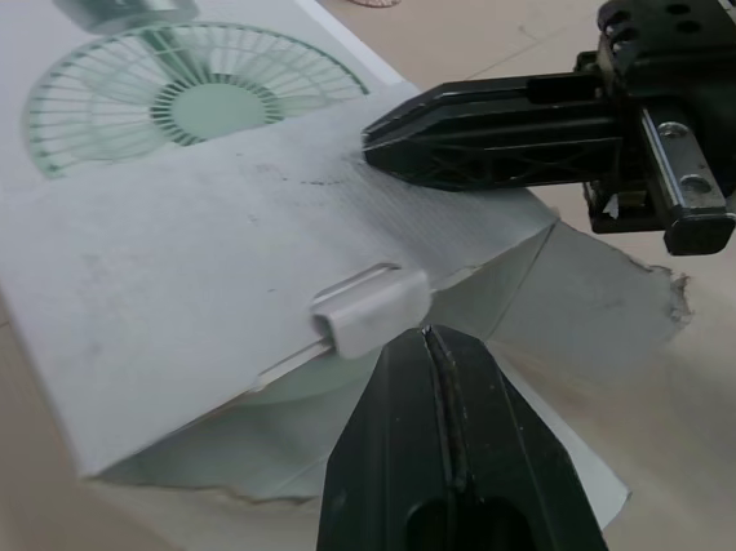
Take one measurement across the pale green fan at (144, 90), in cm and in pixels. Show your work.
Physical span ~ 10.7 cm
Edge pixels: (25, 119), (317, 49)
Apparent span = sqrt((317 - 25)**2 + (119 - 49)**2) = 300 px
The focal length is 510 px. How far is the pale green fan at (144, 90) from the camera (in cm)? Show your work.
Distance from the camera = focal length * physical span / apparent span = 510 * 10.7 / 300 = 18.2 cm
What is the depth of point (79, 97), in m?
0.166
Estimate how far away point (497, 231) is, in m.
0.165
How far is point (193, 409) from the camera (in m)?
0.112
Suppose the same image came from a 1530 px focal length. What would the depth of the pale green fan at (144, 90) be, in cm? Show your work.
Distance from the camera = focal length * physical span / apparent span = 1530 * 10.7 / 300 = 54.6 cm
